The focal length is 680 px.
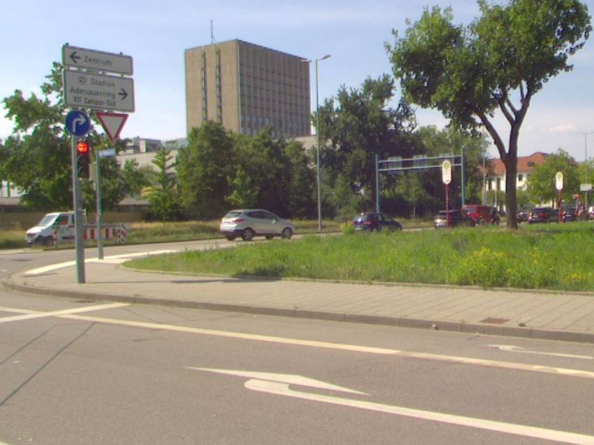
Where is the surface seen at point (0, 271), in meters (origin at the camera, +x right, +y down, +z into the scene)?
(-8.50, 1.38, 21.31)

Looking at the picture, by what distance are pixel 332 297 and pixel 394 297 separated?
1136 millimetres

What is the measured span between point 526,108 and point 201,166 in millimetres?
50148

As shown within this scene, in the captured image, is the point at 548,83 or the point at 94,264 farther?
the point at 548,83

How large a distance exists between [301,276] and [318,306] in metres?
3.72

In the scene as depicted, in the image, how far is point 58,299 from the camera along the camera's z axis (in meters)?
14.6

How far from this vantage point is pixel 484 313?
9.82 metres

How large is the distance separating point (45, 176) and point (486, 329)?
53.9 meters

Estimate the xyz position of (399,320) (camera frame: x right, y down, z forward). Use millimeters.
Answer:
(1499, 1379, 9865)

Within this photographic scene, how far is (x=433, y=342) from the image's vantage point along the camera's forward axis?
846cm

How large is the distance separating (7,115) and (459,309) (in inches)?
2201

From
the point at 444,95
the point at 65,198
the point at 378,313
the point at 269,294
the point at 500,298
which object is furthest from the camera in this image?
the point at 65,198

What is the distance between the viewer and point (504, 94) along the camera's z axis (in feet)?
94.4

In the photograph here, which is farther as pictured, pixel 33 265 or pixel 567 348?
pixel 33 265

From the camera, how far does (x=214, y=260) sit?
19.0 meters

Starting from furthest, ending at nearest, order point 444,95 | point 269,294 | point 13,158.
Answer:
point 13,158, point 444,95, point 269,294

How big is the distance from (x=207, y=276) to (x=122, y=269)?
388 cm

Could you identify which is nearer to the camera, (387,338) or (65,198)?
(387,338)

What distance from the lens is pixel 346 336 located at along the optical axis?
30.2 feet

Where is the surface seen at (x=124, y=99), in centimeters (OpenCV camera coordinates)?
(-402, -282, 1703)

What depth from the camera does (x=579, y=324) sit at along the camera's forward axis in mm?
8698

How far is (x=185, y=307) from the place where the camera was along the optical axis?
12713 millimetres

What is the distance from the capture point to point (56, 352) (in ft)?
28.0
